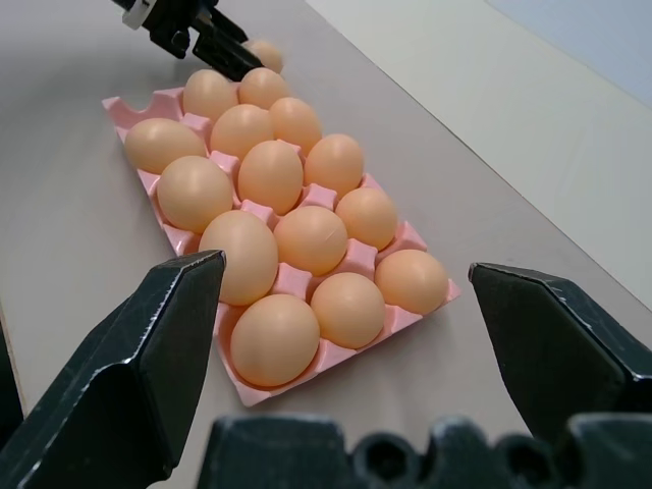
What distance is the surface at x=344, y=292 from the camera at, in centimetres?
Its depth is about 19.6 centimetres.
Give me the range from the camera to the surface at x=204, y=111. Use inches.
11.1 inches, roughly.
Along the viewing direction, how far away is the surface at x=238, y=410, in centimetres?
That's 19.0 centimetres.
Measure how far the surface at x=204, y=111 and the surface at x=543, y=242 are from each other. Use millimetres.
Roughly 274 millimetres in a straight line.
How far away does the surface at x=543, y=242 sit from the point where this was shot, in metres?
It's roughly 0.312 metres from the lens.
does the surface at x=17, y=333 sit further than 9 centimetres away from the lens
Yes.
